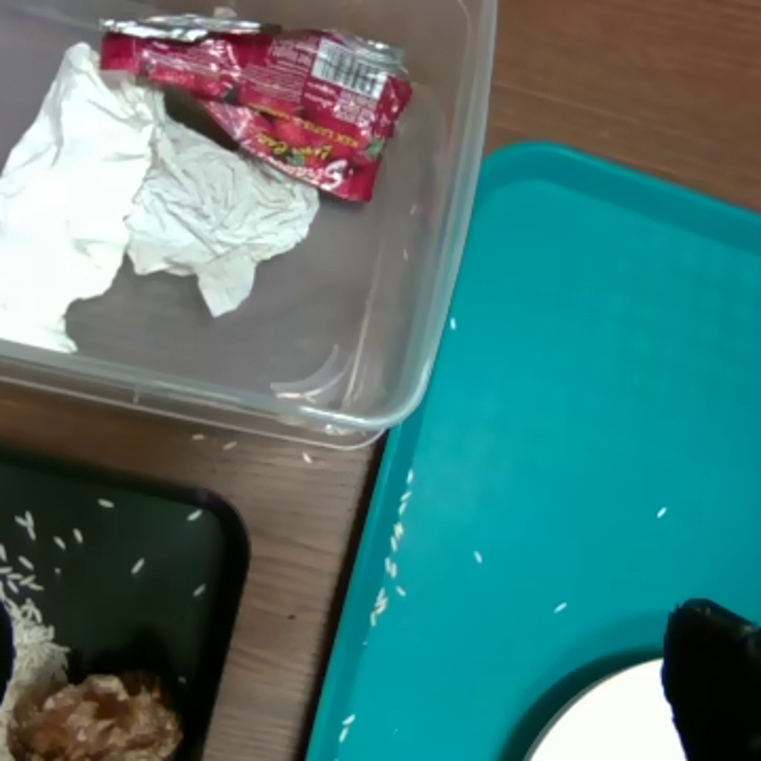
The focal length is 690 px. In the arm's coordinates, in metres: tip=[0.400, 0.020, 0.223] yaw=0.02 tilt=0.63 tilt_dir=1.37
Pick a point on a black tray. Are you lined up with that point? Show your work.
Black tray: pixel (134, 622)
Spot straight below the gripper: (258, 529)
Error right in the image ≈ -0.054 m
Error up in the image ≈ -0.041 m
Image right, in the arm's axes = (cos(yaw), sin(yaw)) = (cos(0.02), sin(0.02)) = (1.000, 0.020)
Image up, in the arm's axes = (-sin(yaw), cos(yaw)) = (-0.020, 1.000)
Move = error right · image right + error up · image up = -0.054 · (1.000, 0.020) + (-0.041) · (-0.020, 1.000) = (-0.053, -0.042) m
Goal = tip + move = (0.400, 0.020) + (-0.053, -0.042) = (0.347, -0.022) m
Distance to move = √((-0.053)² + (-0.042)²) = 0.068 m
Lined up (within 0.02 m)? 0.068 ≥ 0.02, so no
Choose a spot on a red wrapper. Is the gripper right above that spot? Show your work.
Red wrapper: pixel (307, 91)
Spot straight below the gripper: (258, 529)
Error right in the image ≈ 0.015 m
Error up in the image ≈ 0.199 m
Image right, in the arm's axes = (cos(yaw), sin(yaw)) = (cos(0.02), sin(0.02)) = (1.000, 0.020)
Image up, in the arm's axes = (-sin(yaw), cos(yaw)) = (-0.020, 1.000)
Move = error right · image right + error up · image up = 0.015 · (1.000, 0.020) + 0.199 · (-0.020, 1.000) = (0.011, 0.199) m
Goal = tip + move = (0.400, 0.020) + (0.011, 0.199) = (0.411, 0.219) m
Distance to move = √(0.011² + 0.199²) = 0.199 m
Lined up (within 0.02 m)? 0.199 ≥ 0.02, so no
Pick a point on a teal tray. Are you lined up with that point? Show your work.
Teal tray: pixel (688, 434)
Spot straight below the gripper: (258, 529)
Error right in the image ≈ 0.218 m
Error up in the image ≈ 0.048 m
Image right, in the arm's axes = (cos(yaw), sin(yaw)) = (cos(0.02), sin(0.02)) = (1.000, 0.020)
Image up, in the arm's axes = (-sin(yaw), cos(yaw)) = (-0.020, 1.000)
Move = error right · image right + error up · image up = 0.218 · (1.000, 0.020) + 0.048 · (-0.020, 1.000) = (0.217, 0.052) m
Goal = tip + move = (0.400, 0.020) + (0.217, 0.052) = (0.617, 0.072) m
Distance to move = √(0.217² + 0.052²) = 0.223 m
Lined up (within 0.02 m)? 0.223 ≥ 0.02, so no
